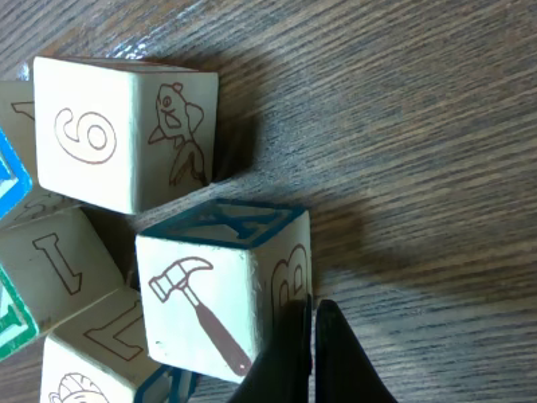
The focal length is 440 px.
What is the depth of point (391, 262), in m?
0.104
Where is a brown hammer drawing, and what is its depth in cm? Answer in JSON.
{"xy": [169, 282], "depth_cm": 9.1}
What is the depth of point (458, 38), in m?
0.090
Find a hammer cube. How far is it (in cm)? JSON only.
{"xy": [226, 254], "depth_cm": 8.4}
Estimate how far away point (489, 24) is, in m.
0.087
